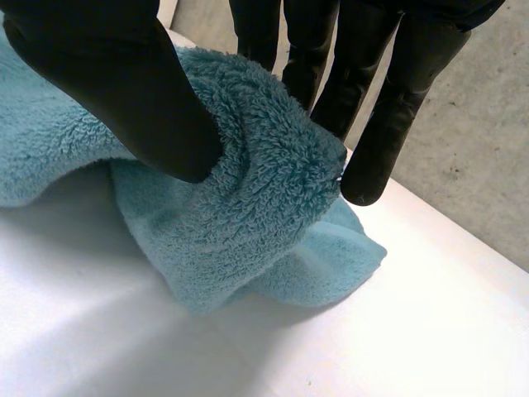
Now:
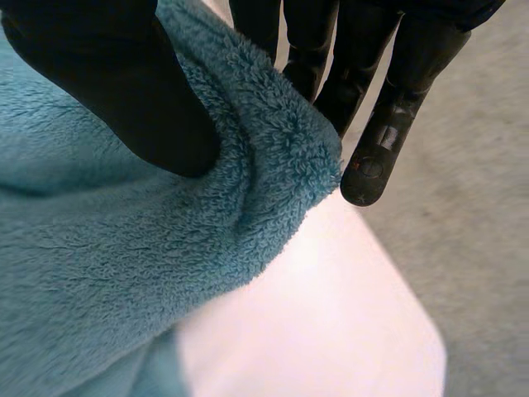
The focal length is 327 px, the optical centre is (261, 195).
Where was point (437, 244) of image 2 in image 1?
out of view
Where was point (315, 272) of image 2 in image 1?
[513, 333]
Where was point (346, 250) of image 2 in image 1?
[518, 297]
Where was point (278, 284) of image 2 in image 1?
[493, 359]
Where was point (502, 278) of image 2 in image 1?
out of view
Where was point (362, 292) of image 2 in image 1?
out of view
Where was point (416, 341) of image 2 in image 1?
out of view
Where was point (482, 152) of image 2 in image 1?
out of view
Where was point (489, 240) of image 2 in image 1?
out of view
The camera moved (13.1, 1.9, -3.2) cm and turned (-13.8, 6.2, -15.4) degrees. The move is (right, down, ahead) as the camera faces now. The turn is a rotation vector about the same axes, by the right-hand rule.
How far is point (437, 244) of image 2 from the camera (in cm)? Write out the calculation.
Same point in image 1: out of view, so can't triangulate
Depth: about 59.4 cm
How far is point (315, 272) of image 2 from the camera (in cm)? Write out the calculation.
Same point in image 1: (513, 333)
Lens distortion: small
With the camera's turn undone = (513, 333) rotated by (13.8, -6.2, 15.4) degrees = (415, 290)
Shift in x = 415 - 315 = 100 px
Pixels from centre = 415 - 261 = 154 px
Depth = (focal length * move right - pixels from centre * move ahead) / shift = (327 * 13.1 - 154 * (-3.2)) / 100 = (4283.7 - (-492.8)) / 100 = 4776.5 / 100 = 47.8 cm
